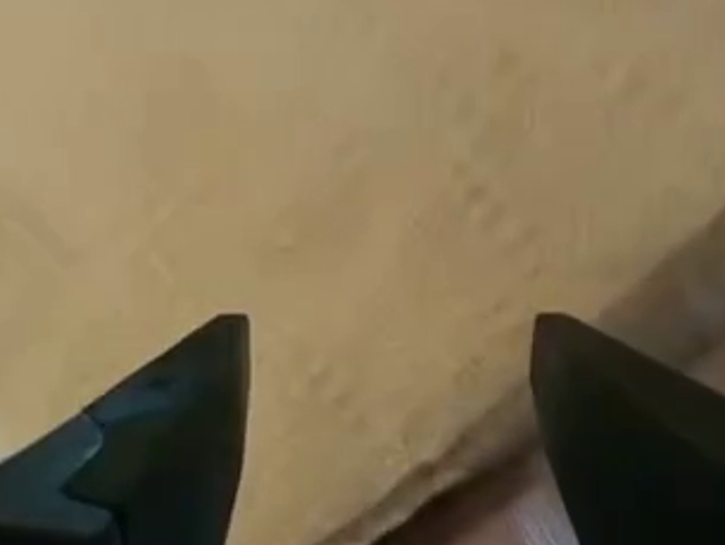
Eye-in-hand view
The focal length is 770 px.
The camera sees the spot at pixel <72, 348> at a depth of 164mm.
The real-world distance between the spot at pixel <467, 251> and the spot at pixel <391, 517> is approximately 51mm.
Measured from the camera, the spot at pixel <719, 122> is 121mm away.
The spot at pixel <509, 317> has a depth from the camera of 134mm.
